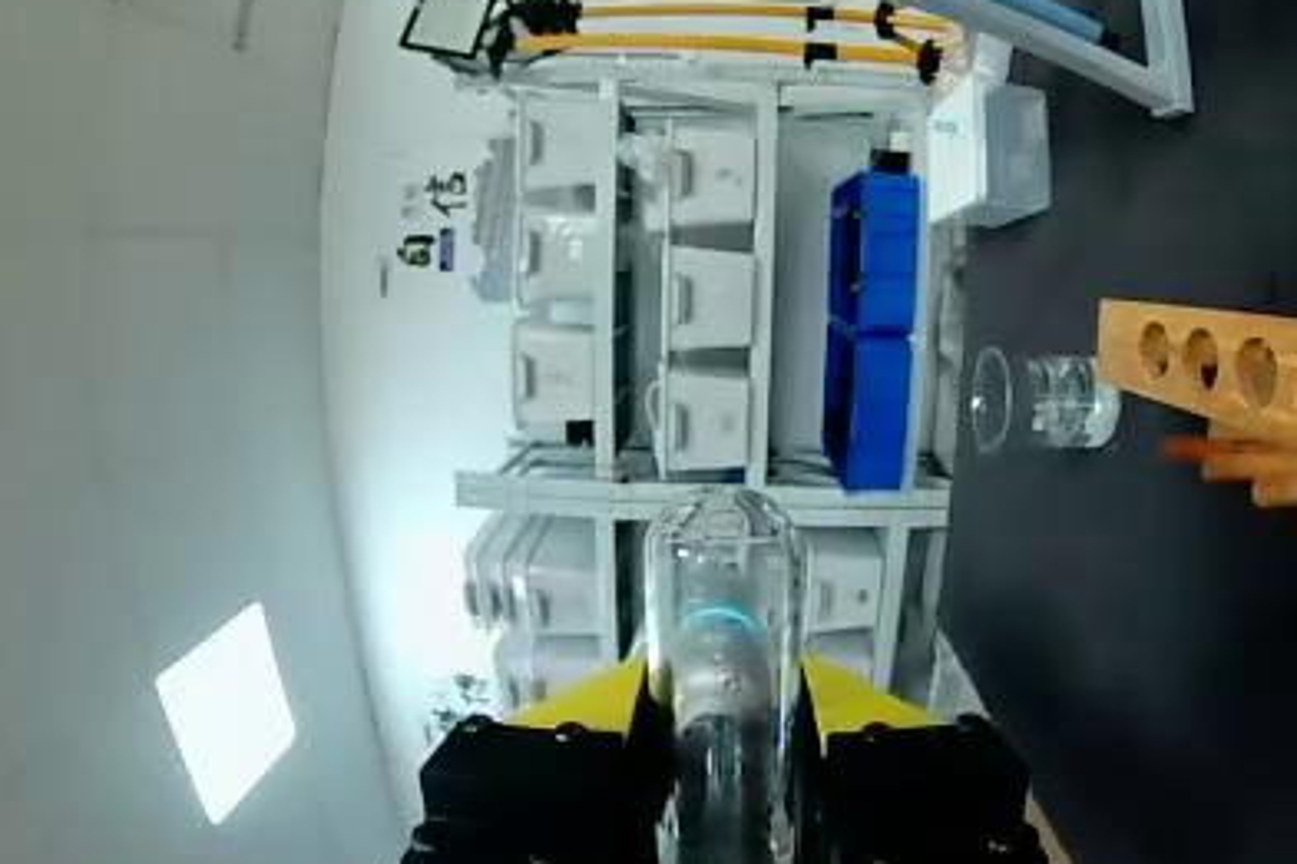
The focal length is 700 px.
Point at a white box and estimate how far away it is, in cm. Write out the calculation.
Position in the image: (709, 289)
Opposite edges: (708, 249), (708, 345)
Size in pixels = 345 - 249 = 96 px
True size ≈ 24.3 cm
Distance = focal length * true size / size in pixels = 700 * 24.3 / 96 = 177.2 cm
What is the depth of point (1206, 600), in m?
0.281
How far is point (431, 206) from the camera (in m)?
2.314
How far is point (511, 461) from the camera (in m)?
2.226
